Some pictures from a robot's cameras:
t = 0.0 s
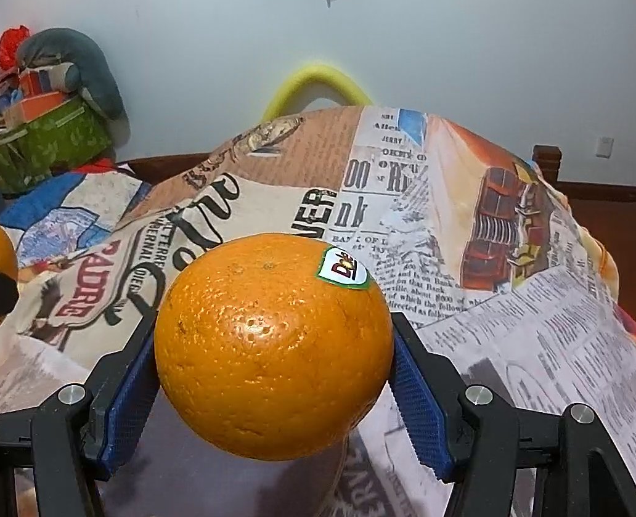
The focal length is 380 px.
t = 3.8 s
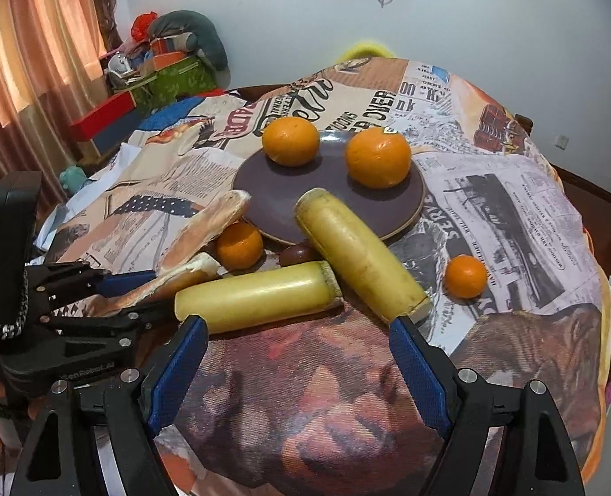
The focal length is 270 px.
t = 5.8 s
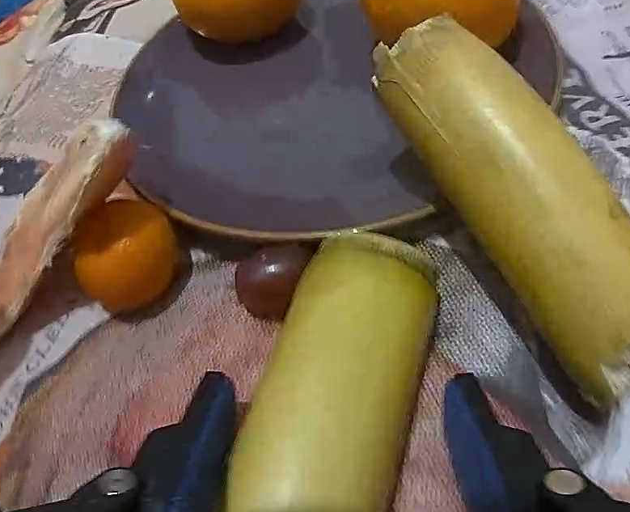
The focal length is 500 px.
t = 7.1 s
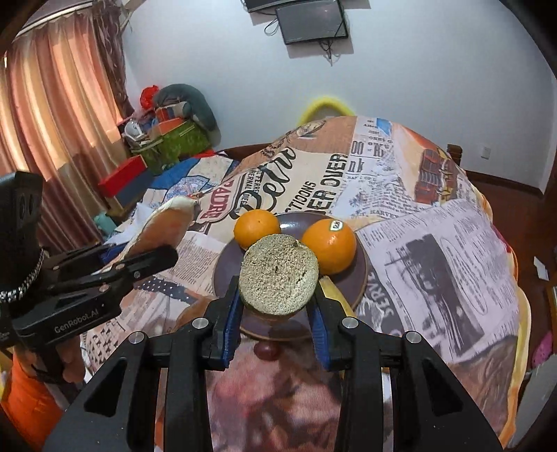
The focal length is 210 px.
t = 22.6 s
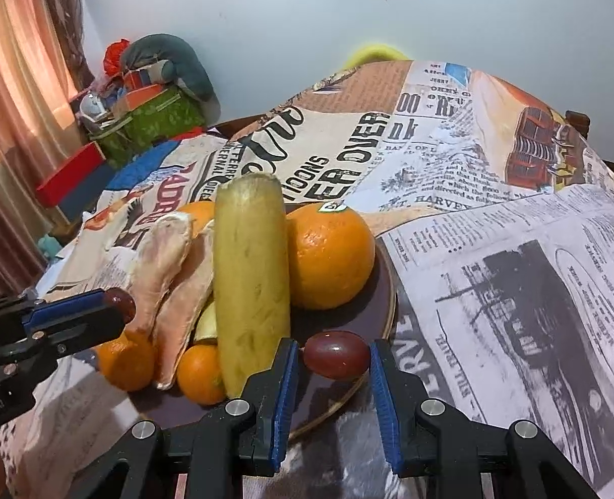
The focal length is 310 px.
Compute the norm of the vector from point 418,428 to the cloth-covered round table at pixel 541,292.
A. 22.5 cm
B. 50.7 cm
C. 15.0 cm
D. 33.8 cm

C

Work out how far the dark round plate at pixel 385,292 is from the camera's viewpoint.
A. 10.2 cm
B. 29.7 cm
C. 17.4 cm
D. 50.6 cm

C

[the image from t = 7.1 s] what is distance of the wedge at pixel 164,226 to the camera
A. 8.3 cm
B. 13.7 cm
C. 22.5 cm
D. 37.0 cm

B

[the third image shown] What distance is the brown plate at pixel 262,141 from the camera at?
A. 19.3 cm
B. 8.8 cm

A

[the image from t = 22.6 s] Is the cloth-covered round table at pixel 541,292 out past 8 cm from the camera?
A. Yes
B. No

A

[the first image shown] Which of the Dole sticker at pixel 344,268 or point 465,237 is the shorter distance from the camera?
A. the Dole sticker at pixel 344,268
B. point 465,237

A

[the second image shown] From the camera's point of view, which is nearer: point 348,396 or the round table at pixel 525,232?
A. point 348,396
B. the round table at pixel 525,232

A

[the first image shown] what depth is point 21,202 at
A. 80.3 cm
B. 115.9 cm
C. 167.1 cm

A

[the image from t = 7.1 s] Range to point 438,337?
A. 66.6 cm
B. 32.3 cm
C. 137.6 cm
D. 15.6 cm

D

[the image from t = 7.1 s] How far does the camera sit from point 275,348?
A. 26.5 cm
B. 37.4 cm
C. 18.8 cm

C

